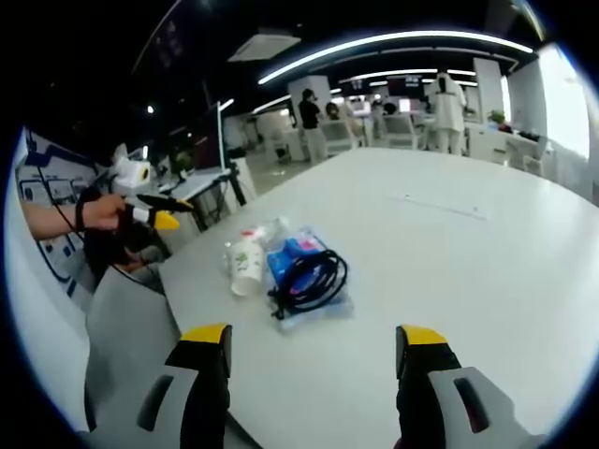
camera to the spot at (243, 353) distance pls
23.3 centimetres or so.

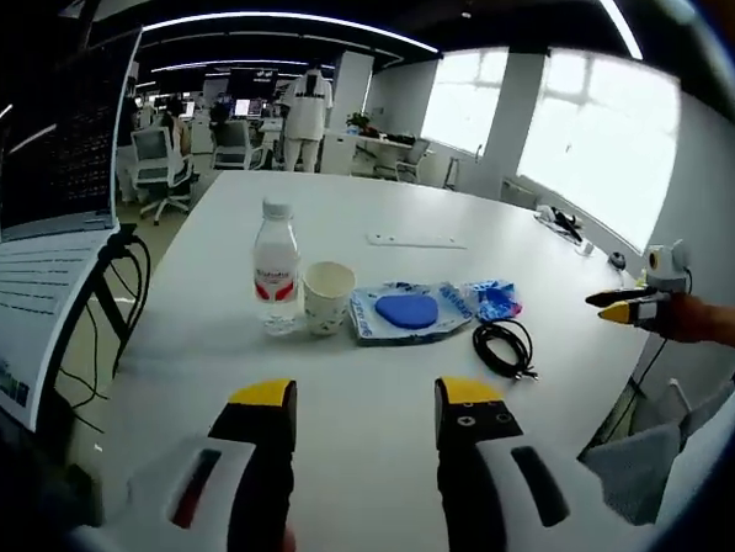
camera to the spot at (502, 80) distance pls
234.8 centimetres or so.

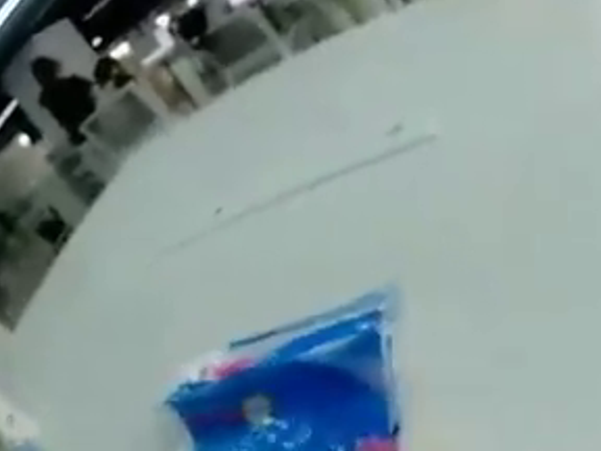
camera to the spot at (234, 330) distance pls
29.1 centimetres or so.

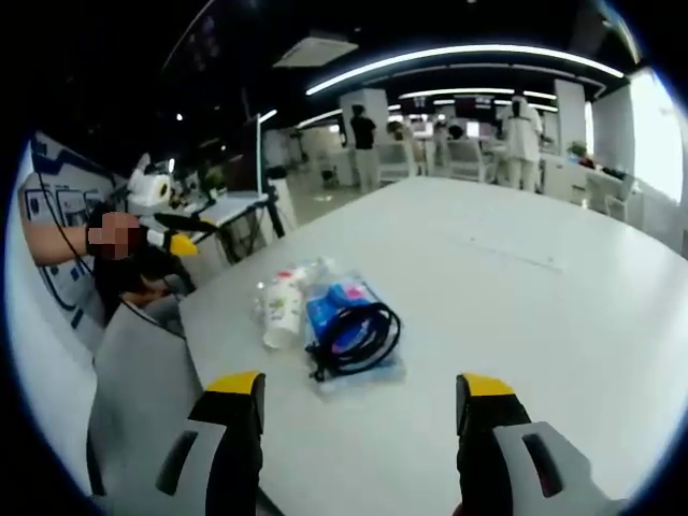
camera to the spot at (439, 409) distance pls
20.4 centimetres or so.

